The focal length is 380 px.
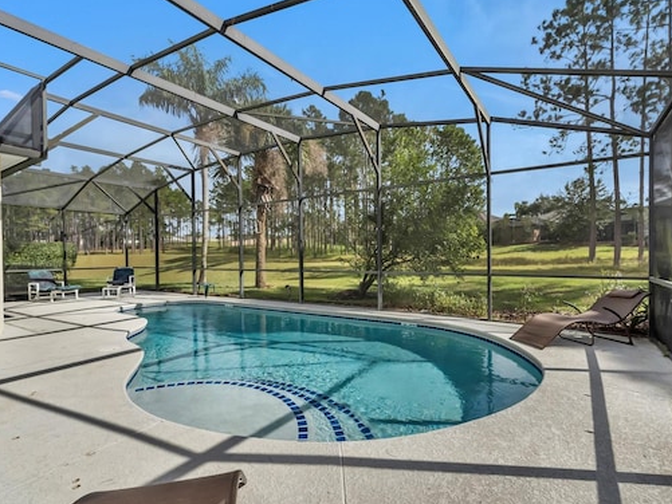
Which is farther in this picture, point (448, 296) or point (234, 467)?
point (448, 296)

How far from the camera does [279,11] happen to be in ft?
14.2

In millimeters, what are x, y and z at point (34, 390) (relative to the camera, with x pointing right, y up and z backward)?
(-2794, -1292, -3610)

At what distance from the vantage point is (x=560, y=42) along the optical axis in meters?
8.34

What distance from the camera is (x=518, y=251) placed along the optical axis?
8.72 metres

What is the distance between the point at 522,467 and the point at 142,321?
6.99 meters

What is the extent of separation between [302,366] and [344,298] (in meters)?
6.40

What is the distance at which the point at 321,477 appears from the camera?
208 centimetres

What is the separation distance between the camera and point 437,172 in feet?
33.7

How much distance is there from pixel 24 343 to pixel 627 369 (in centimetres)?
762

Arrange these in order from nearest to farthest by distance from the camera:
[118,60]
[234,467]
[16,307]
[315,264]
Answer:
[234,467] < [118,60] < [16,307] < [315,264]

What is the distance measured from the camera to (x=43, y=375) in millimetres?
4030

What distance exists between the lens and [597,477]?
2.01 m

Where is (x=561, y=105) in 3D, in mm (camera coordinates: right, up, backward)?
(3139, 2037, -5200)

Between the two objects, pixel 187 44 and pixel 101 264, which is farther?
pixel 101 264

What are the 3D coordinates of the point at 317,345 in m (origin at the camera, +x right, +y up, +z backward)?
(-0.31, -1.59, -6.46)

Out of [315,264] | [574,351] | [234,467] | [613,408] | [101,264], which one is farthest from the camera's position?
[101,264]

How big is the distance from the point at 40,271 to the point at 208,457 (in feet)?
40.2

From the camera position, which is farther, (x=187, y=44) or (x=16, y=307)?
(x=16, y=307)

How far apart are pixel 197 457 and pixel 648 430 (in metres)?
3.01

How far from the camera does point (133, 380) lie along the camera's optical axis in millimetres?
4581

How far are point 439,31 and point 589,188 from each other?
17.2 ft

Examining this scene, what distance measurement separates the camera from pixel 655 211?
516 cm
